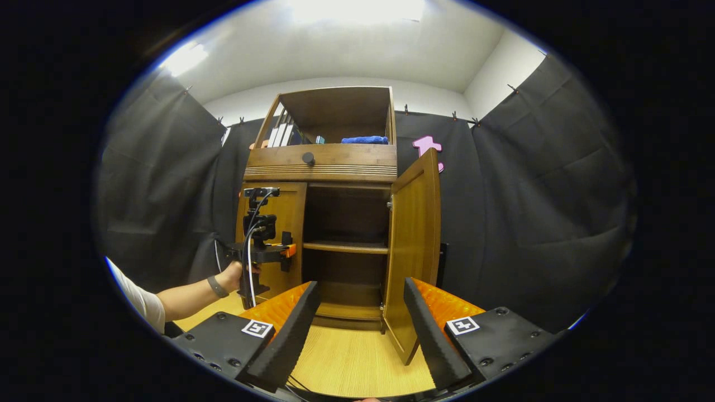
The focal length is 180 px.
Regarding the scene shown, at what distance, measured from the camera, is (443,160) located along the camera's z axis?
42.51 inches

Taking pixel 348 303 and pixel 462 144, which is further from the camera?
pixel 462 144

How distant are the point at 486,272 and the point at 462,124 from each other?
4.120 feet

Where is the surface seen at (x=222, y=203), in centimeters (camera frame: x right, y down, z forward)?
(-93.7, -1.4, 97.8)

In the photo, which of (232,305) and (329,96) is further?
(329,96)

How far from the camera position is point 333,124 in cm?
106.6

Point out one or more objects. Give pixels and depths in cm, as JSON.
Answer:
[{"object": "cabinet", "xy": [324, 162], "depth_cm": 59.7}]

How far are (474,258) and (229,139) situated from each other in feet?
6.807

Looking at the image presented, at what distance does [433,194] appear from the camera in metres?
0.275

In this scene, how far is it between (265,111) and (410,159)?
74.06 inches

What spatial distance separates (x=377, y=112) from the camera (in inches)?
36.51

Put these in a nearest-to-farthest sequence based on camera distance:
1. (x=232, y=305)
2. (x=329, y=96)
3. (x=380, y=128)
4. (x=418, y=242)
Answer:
(x=418, y=242), (x=232, y=305), (x=329, y=96), (x=380, y=128)

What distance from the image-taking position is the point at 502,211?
2.785 ft

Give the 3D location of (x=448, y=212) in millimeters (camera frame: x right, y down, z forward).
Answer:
(569, 51, 1026)

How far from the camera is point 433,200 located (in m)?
0.271

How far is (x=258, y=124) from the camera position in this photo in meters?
1.135

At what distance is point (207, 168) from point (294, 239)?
101.2 cm

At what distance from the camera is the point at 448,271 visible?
0.953 meters
